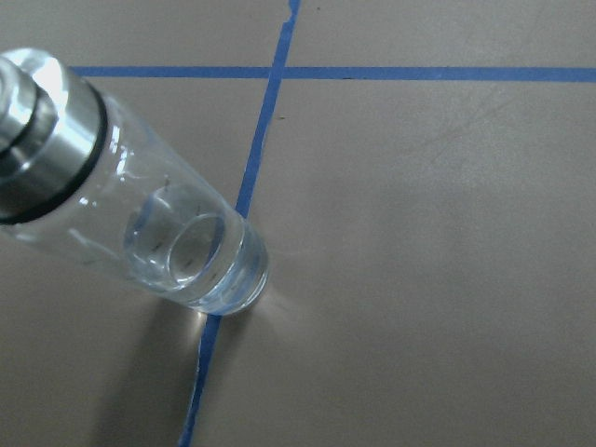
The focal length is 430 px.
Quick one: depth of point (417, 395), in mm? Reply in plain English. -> Along the camera's viewing axis, point (417, 395) is 225 mm out.
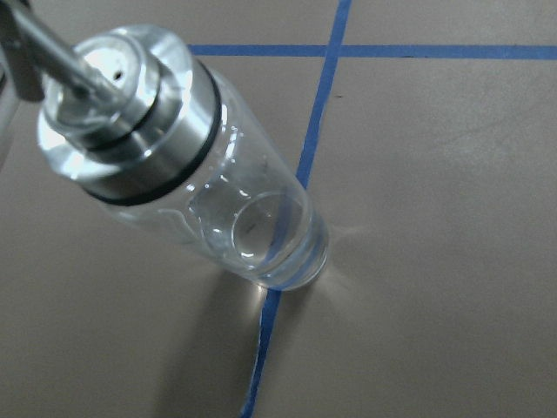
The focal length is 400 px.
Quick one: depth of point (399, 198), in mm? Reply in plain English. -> Along the camera's viewing axis, point (399, 198) is 249 mm out.
